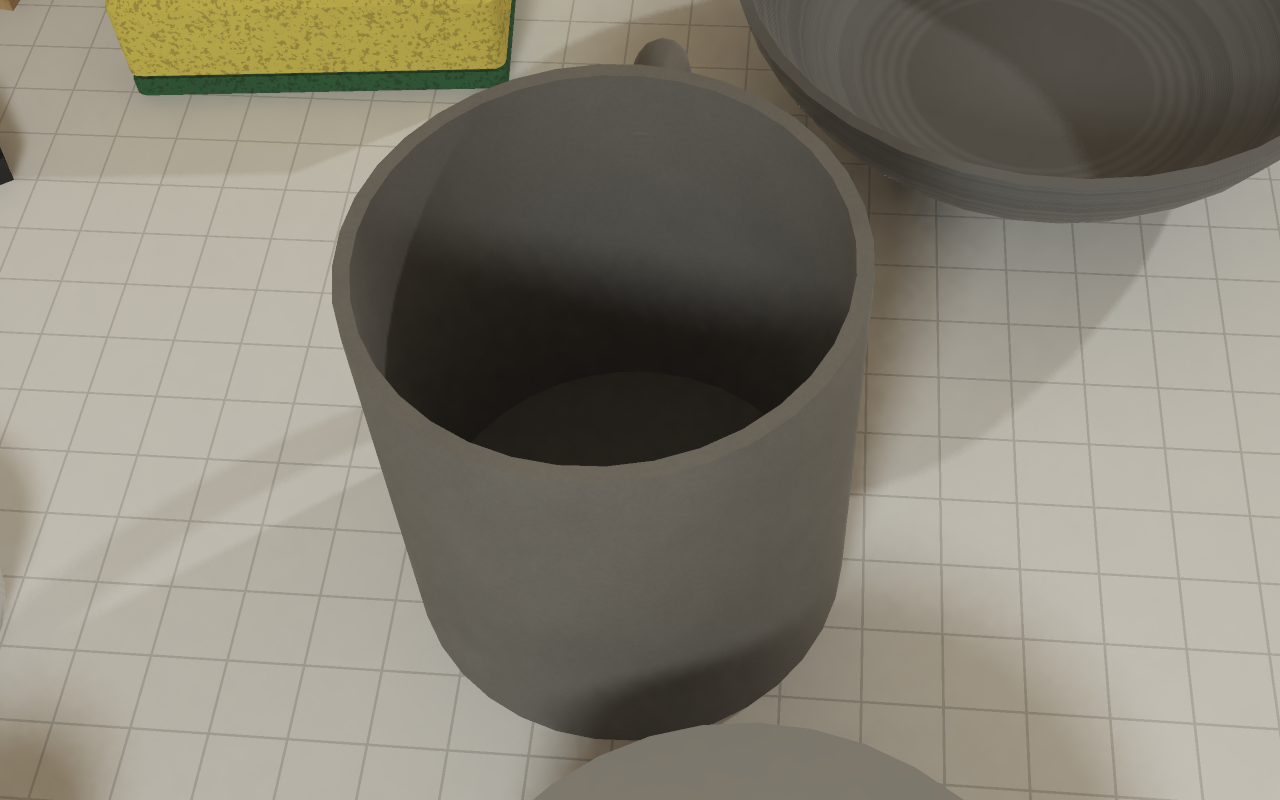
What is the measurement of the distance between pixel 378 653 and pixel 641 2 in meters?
0.20

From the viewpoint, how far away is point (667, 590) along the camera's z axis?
0.28 meters

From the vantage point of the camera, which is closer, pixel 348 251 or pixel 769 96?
pixel 348 251

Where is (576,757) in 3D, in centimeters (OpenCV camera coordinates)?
(-1.3, 7.1, 33.0)

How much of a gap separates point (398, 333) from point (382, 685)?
0.08 metres

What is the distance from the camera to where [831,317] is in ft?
1.02

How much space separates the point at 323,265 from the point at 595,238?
9.5 cm

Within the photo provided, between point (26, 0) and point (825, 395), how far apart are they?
1.015 feet

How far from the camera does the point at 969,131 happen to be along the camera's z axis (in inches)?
16.47

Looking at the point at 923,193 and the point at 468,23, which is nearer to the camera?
the point at 923,193

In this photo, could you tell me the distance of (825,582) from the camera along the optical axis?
0.33 metres

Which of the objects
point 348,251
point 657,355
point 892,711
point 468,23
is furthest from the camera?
point 468,23

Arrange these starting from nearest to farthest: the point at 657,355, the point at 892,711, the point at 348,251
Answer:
the point at 348,251 → the point at 892,711 → the point at 657,355

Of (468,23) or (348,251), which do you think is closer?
(348,251)

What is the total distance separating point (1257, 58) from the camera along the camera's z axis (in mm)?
414

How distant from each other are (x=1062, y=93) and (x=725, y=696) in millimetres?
192

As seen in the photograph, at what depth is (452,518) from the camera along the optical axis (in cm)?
27.7

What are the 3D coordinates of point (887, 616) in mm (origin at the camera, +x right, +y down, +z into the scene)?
(52, 45, 345)

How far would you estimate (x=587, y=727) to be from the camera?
12.91 inches

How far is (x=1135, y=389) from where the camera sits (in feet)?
1.23

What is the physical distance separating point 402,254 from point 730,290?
73mm

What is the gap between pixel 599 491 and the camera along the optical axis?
255 millimetres

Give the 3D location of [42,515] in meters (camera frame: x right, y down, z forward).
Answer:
(-0.133, 0.026, 0.368)
